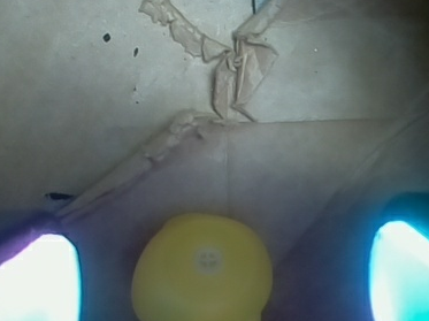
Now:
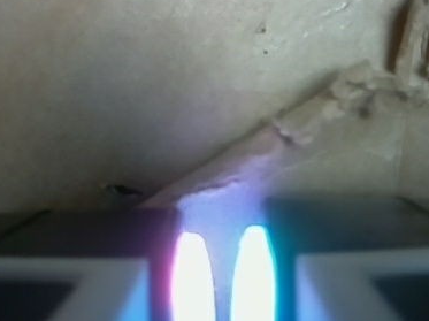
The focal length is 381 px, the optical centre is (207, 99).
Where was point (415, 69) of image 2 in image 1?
[230, 105]
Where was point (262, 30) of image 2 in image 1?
[134, 89]
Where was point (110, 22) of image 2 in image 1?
[40, 92]
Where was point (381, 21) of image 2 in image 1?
[206, 78]
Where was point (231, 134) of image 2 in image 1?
[121, 153]
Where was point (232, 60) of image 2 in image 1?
[117, 109]
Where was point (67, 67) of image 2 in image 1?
[16, 121]
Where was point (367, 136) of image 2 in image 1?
[204, 147]
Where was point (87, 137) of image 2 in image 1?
[32, 162]
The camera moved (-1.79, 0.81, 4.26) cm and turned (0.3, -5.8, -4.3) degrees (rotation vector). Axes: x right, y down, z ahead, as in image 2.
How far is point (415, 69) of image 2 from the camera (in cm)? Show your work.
Same point in image 1: (230, 105)
Lens distortion: too large to triangulate
Depth by eye ≈ 6.2 cm
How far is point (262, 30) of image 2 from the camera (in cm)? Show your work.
Same point in image 1: (134, 89)
Lens distortion: small
With the camera's turn undone = (134, 89) rotated by (-0.3, 5.8, 4.3) degrees = (174, 87)
Disparity in x = 174 - 262 = -88 px
Pixels from centre = 174 - 207 = -33 px
Depth = (focal length · move right - pixels from centre · move ahead) / disparity = (381 · (-1.79) - (-33) · 4.26) / (-88) = (-681.99 - (-140.58)) / (-88) = -541.41 / (-88) = 6.2 cm
